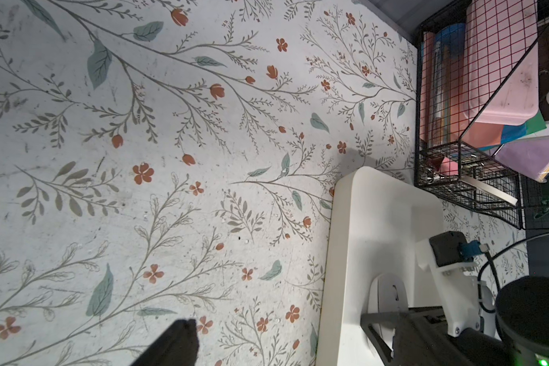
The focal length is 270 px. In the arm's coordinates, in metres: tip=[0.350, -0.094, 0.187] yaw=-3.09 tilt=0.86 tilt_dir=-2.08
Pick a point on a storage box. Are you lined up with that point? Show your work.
Storage box: at (376, 223)
Going straight down, the gripper lands at: (192, 280)
Gap right in the picture ≈ 0.236 m
Gap up in the picture ≈ 0.057 m
Picture right, in the arm's axes = (cos(yaw), sin(yaw)) = (cos(-3.09), sin(-3.09)) = (-0.999, -0.052)
Picture up, in the arm's axes = (-sin(yaw), cos(yaw)) = (0.052, -0.999)
Move = gap right × picture right + gap up × picture up = 0.236 × (-0.999, -0.052) + 0.057 × (0.052, -0.999) = (-0.233, -0.069) m
Goal = tip + move = (0.350, -0.094) + (-0.233, -0.069) = (0.117, -0.163) m
Distance to move = √((-0.233)² + (-0.069)²) = 0.243 m
Lined up (within 0.02 m)? 0.243 ≥ 0.02, so no
